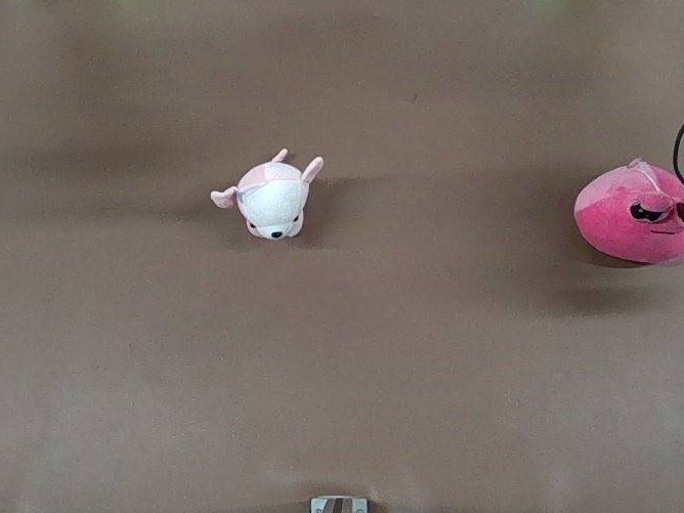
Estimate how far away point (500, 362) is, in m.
1.030
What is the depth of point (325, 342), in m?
1.051
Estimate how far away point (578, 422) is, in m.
0.998
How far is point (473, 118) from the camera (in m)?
1.181
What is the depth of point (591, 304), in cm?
106.4
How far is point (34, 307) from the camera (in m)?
1.079
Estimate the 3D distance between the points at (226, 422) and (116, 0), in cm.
79.8
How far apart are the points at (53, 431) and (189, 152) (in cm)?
48.5
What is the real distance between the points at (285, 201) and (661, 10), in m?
0.815
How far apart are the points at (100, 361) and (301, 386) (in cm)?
31.5
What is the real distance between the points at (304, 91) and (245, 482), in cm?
64.5
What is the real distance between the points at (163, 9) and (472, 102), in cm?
60.2
